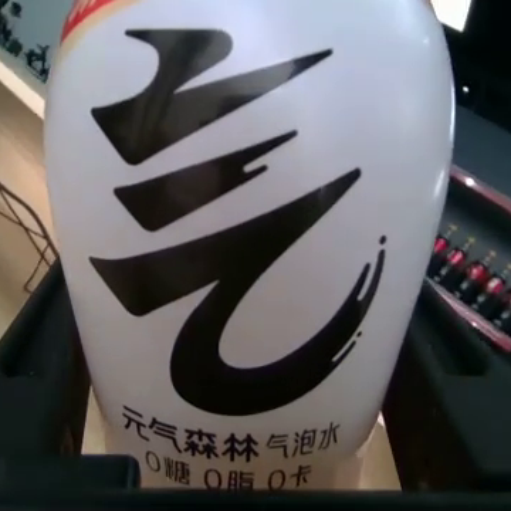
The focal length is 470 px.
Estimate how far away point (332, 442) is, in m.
0.09
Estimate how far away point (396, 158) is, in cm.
6.3
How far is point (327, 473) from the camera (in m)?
0.09
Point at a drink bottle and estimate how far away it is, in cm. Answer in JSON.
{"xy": [246, 213], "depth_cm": 6.3}
